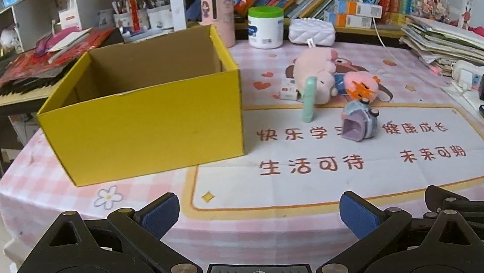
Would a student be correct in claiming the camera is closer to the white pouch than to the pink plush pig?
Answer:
No
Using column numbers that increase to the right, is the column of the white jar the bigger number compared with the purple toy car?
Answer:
No
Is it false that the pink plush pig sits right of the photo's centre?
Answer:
No
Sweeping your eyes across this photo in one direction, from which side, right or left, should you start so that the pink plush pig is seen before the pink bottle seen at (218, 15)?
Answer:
Right
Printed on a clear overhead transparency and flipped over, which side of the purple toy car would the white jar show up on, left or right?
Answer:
Right
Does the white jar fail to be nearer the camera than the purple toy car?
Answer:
Yes
